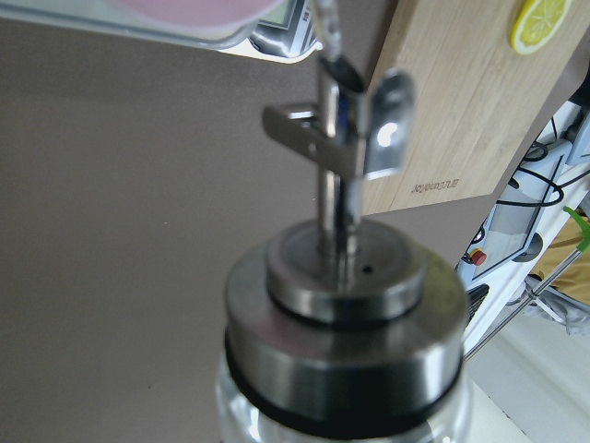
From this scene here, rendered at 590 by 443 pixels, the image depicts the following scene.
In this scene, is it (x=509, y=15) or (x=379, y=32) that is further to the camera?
(x=509, y=15)

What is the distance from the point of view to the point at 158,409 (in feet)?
1.395

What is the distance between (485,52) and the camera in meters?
0.338

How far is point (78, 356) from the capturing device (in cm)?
32.4

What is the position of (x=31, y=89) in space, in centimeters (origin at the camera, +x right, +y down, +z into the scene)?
(-12.6, -6.2, 20.2)

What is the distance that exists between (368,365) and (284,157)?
22.3 centimetres

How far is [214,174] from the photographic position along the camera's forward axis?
0.290m

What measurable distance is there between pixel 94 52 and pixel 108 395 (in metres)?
0.293

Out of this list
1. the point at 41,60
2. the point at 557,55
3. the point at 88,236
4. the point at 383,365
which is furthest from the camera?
the point at 557,55

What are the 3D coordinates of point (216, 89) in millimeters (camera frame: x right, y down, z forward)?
(-48, -77, 254)

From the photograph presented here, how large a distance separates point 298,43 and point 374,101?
0.145m

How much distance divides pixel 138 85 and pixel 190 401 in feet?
1.131

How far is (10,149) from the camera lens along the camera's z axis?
21.3cm

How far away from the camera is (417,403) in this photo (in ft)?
0.383

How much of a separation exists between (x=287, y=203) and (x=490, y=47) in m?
0.204

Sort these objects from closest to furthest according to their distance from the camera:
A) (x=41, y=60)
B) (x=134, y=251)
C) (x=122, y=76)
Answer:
1. (x=41, y=60)
2. (x=122, y=76)
3. (x=134, y=251)

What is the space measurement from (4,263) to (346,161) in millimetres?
228

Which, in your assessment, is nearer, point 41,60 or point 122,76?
point 41,60

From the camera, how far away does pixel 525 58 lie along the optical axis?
0.372 m

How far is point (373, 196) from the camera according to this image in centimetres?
37.7

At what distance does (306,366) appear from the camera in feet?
0.371

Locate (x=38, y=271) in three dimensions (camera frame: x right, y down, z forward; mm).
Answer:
(-159, 32, 262)

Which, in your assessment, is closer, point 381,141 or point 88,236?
point 381,141
